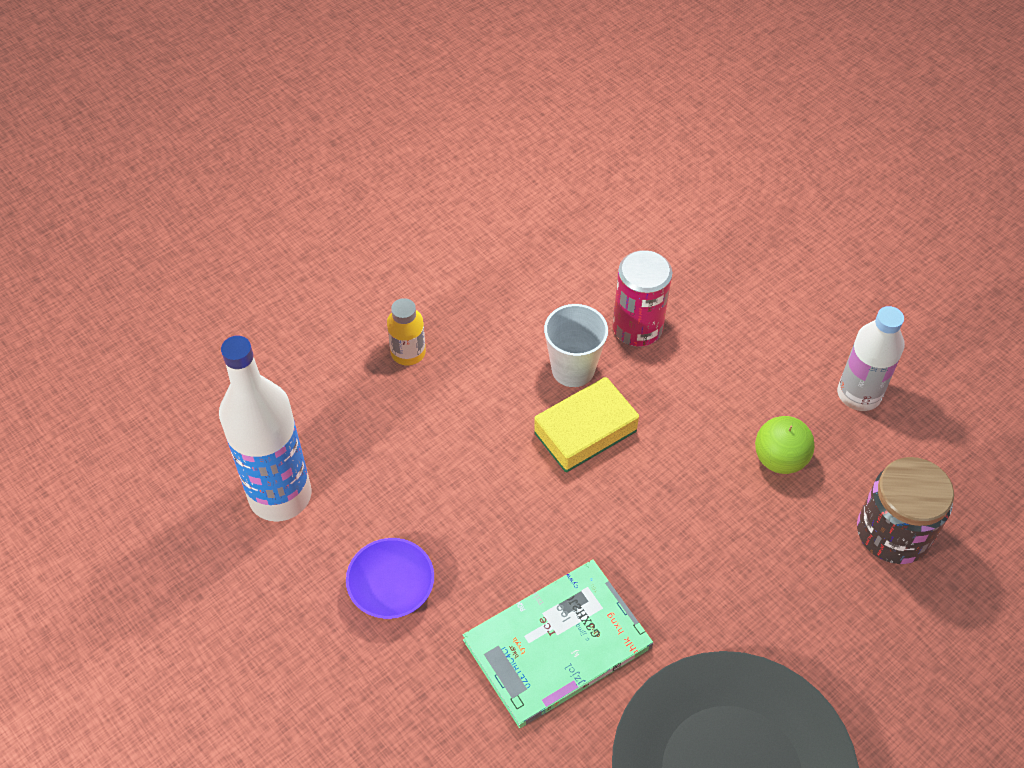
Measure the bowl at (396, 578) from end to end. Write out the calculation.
Actual size ≈ 9.9 cm
Edge pixels: (346, 578), (433, 578)
Size in the image = 433 - 346 = 87 px
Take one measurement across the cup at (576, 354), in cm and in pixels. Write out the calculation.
Actual size ≈ 10.3 cm
Edge pixels: (576, 304), (576, 386)
Size in the image = 386 - 304 = 82 px
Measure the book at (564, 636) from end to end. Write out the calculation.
Actual size ≈ 17.6 cm
Edge pixels: (490, 682), (623, 601)
Size in the image = √((623 - 490)² + (682 - 601)²) = 156 px
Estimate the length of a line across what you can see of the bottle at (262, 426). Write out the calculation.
Actual size ≈ 7.2 cm
Edge pixels: (227, 438), (292, 417)
Size in the image = √((292 - 227)² + (438 - 417)²) = 68 px
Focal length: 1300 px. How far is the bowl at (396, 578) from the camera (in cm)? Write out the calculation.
Distance = focal length × actual size / size in the image = 1300 × 9.9 / 87 = 147.9 cm
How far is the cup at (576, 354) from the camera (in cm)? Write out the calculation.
Distance = focal length × actual size / size in the image = 1300 × 10.3 / 82 = 163.3 cm
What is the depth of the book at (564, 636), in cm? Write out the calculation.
Distance = focal length × actual size / size in the image = 1300 × 17.6 / 156 = 146.7 cm
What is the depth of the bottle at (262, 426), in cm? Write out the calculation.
Distance = focal length × actual size / size in the image = 1300 × 7.2 / 68 = 137.6 cm
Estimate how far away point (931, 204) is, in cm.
181.1
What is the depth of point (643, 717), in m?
1.38
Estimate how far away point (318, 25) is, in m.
2.01
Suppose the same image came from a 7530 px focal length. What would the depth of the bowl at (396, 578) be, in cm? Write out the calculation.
Distance = focal length × actual size / size in the image = 7530 × 9.9 / 87 = 856.9 cm
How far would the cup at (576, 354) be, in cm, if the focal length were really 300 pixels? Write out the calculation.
Distance = focal length × actual size / size in the image = 300 × 10.3 / 82 = 37.7 cm
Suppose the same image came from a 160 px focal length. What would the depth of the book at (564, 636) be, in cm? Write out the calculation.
Distance = focal length × actual size / size in the image = 160 × 17.6 / 156 = 18.1 cm
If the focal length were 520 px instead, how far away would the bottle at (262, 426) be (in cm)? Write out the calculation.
Distance = focal length × actual size / size in the image = 520 × 7.2 / 68 = 55.1 cm
